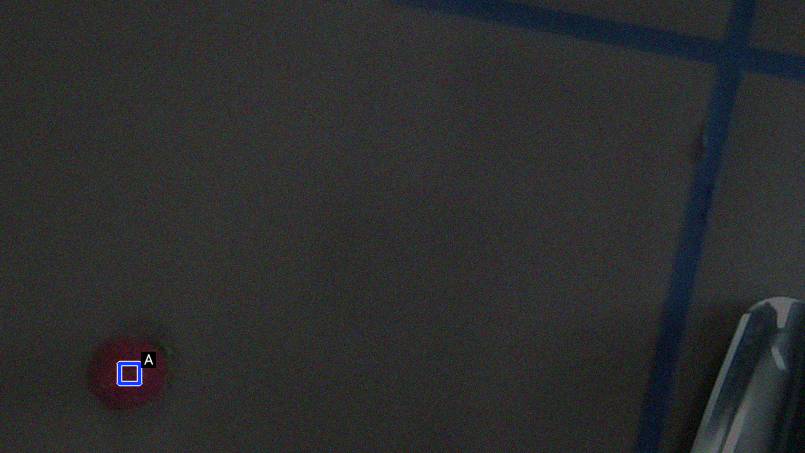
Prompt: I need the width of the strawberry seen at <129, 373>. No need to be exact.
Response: 3 centimetres

